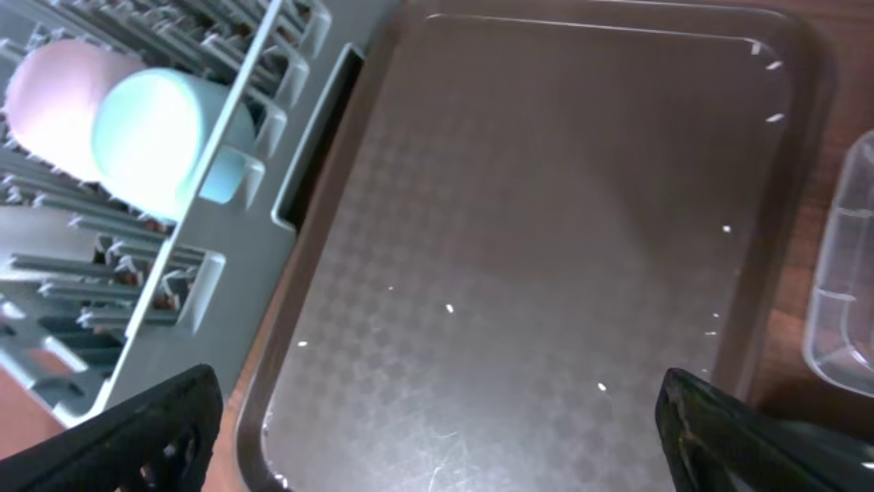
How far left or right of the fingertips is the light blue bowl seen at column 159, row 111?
Left 195 mm.
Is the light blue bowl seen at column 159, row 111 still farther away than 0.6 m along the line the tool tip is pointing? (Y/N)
N.
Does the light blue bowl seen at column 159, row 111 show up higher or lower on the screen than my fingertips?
Higher.
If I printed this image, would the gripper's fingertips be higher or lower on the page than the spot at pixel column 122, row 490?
Higher.
